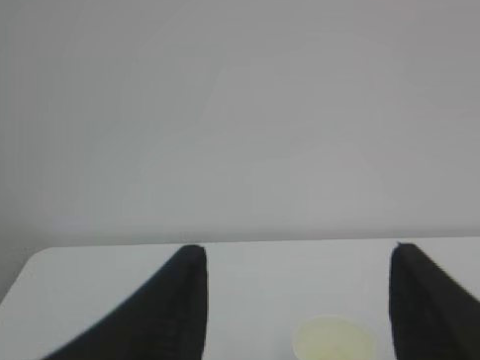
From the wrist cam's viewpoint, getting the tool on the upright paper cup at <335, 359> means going down.
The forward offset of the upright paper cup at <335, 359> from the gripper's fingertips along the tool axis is 10.6 in.
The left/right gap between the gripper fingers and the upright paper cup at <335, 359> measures 1.5 in to the right.
